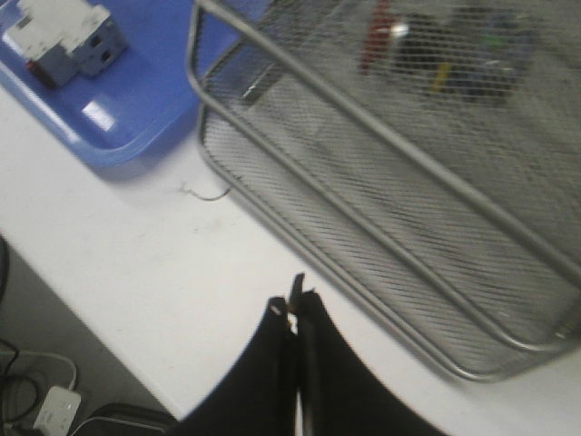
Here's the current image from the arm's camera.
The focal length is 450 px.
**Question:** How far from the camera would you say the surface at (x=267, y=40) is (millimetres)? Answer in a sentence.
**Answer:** Along the camera's viewing axis, the surface at (x=267, y=40) is 191 millimeters out.

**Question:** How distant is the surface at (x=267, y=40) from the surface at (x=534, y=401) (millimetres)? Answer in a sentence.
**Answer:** The distance separating the surface at (x=534, y=401) and the surface at (x=267, y=40) is roughly 261 millimeters.

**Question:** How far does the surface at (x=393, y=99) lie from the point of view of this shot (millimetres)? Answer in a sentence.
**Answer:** Along the camera's viewing axis, the surface at (x=393, y=99) is 219 millimeters out.

